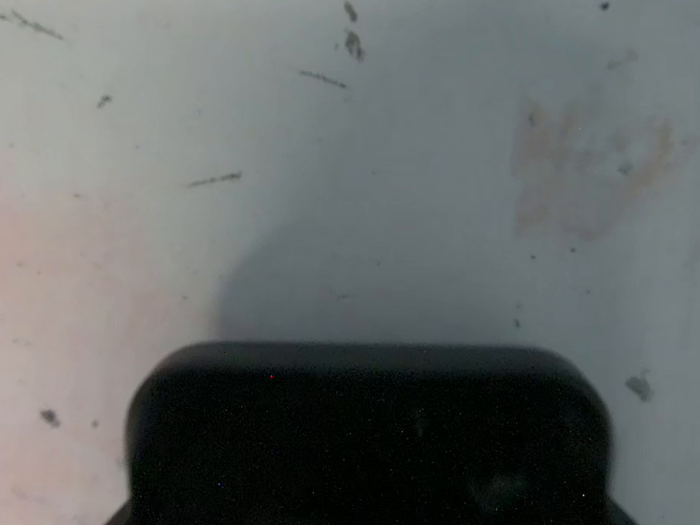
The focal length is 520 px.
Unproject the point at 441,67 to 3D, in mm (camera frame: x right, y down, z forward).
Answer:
(16, -31, 88)

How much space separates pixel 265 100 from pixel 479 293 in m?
0.05

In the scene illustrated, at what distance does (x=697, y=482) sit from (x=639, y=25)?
7.8 cm

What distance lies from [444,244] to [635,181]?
35 mm

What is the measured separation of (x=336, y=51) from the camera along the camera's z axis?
0.09 metres

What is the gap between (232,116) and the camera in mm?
90

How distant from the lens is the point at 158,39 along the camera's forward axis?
0.09m

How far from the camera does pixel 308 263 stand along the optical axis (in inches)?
3.70

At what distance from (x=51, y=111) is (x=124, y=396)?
0.162ft

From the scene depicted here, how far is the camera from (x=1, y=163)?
9.2 cm

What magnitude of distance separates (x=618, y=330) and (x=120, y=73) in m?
0.10

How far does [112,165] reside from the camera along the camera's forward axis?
0.09 meters

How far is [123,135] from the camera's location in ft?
0.30

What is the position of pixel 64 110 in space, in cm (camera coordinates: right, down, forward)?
(-5.0, -2.5, 9.0)

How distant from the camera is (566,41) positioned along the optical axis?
0.09m

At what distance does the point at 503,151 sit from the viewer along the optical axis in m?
0.09

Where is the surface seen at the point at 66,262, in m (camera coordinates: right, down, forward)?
(-0.051, 0.000, 0.095)

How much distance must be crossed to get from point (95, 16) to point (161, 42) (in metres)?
0.01
